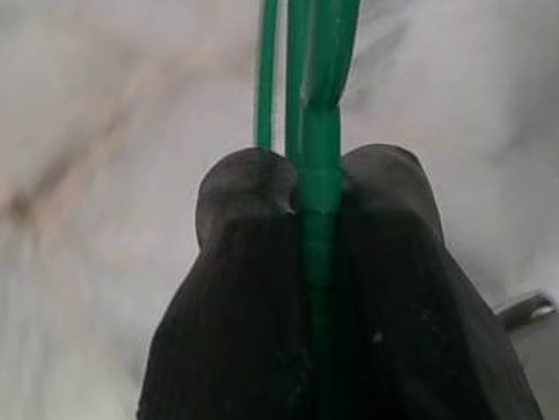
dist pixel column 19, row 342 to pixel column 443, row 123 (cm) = 51
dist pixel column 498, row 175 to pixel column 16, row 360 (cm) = 55
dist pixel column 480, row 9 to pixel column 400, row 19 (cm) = 8
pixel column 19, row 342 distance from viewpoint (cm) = 69
